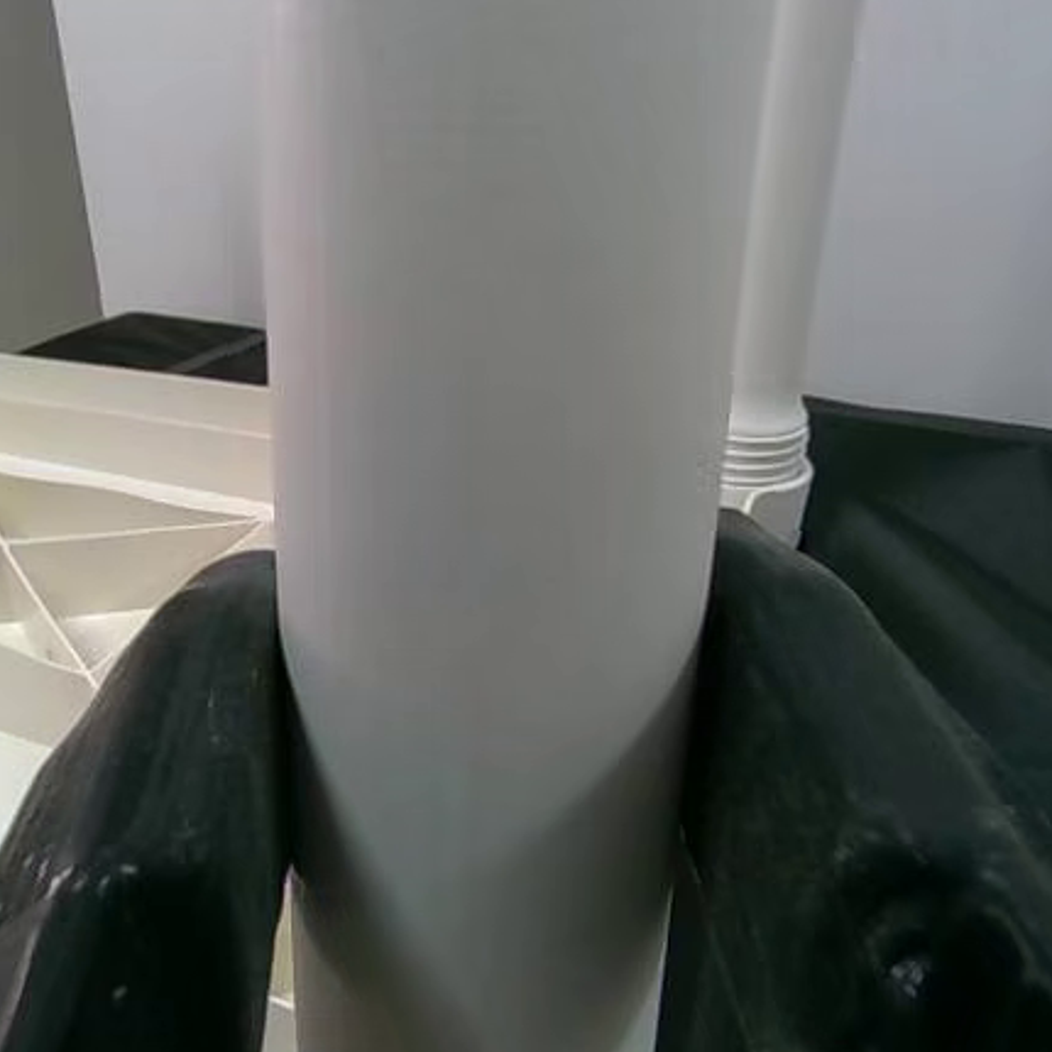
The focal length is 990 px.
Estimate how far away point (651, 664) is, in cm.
6.6
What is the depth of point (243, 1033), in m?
0.06
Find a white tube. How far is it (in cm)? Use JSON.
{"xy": [517, 86], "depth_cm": 5.6}
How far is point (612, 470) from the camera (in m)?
0.06
